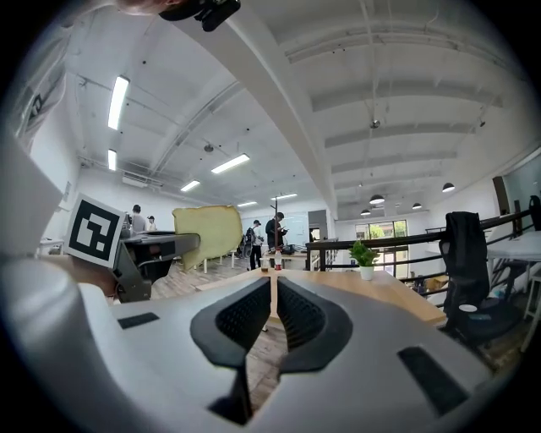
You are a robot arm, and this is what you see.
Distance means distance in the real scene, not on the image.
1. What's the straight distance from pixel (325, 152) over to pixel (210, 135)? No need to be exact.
approximately 3.3 m
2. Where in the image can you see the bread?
(207, 234)
